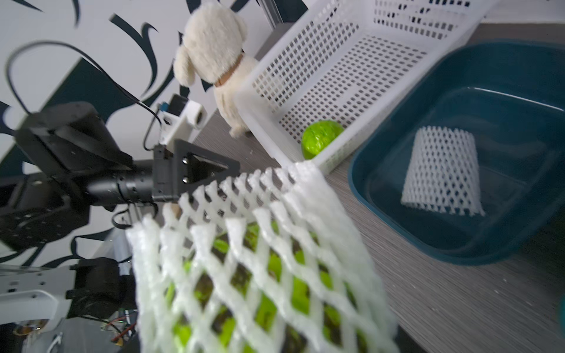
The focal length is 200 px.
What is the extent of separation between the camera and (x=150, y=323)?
5.9 cm

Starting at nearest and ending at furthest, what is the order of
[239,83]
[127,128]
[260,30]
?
[239,83], [127,128], [260,30]

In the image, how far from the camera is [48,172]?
0.21 metres

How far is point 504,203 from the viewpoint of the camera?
22.3 centimetres

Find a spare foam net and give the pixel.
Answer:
[440,173]

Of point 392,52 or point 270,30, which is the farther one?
point 270,30

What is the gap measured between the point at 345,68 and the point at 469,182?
11.52 inches

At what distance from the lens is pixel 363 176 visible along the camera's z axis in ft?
0.93

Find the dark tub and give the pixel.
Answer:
(361,189)

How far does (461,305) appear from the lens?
0.696ft

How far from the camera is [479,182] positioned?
9.47 inches

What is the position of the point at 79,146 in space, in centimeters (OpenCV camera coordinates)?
(-19.5, -2.9, 19.9)

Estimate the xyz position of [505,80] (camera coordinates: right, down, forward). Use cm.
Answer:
(29.9, -11.6, 25.3)

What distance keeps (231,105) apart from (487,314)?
0.47 m

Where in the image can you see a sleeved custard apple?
(259, 259)

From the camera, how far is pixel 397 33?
368 mm

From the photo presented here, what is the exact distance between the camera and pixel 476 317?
0.20m

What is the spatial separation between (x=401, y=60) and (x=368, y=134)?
0.18 m

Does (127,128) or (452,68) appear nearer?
(452,68)

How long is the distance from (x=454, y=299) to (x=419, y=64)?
24.5 cm
